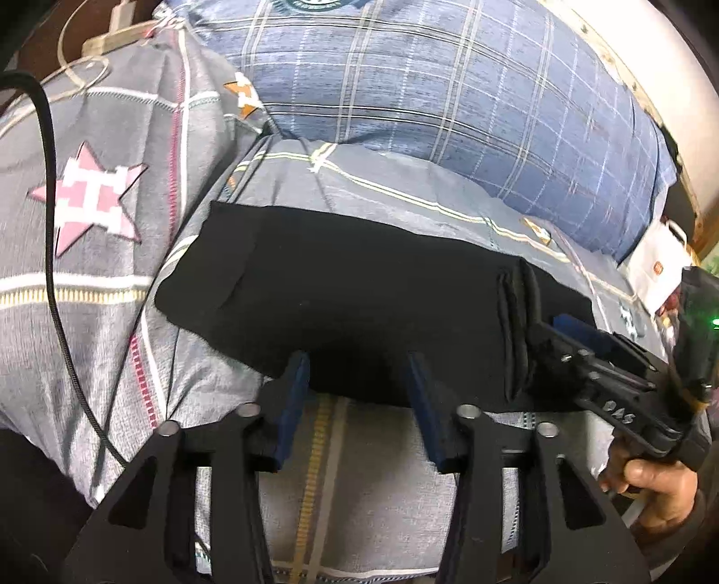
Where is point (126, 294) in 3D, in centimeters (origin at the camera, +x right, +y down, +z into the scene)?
(-15.0, 0.0, 13.5)

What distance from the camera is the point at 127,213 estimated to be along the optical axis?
144mm

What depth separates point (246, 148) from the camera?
303mm

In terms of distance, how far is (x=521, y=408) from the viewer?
0.171 metres

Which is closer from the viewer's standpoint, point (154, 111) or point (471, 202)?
point (154, 111)

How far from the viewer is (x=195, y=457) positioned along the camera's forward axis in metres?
0.062

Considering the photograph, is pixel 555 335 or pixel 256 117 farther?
pixel 256 117

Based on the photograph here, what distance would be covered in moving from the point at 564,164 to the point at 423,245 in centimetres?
44.1

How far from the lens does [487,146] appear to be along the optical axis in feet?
1.243

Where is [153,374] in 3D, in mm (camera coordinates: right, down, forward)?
(-125, 49, 131)

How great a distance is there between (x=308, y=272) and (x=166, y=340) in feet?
0.350

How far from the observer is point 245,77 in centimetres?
28.6

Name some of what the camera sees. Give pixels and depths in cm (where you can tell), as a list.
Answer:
- blue plaid pillow [449, 81]: 31.3 cm
- pink star [90, 198]
- black cable [49, 225]
- grey patterned bed sheet [359, 454]: 15.0 cm
- black pants [350, 297]: 18.2 cm

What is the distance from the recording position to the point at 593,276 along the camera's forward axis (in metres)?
0.368

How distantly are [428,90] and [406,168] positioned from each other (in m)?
0.137

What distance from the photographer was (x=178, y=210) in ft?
0.599

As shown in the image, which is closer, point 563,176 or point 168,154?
point 168,154

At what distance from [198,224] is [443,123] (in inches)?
14.70
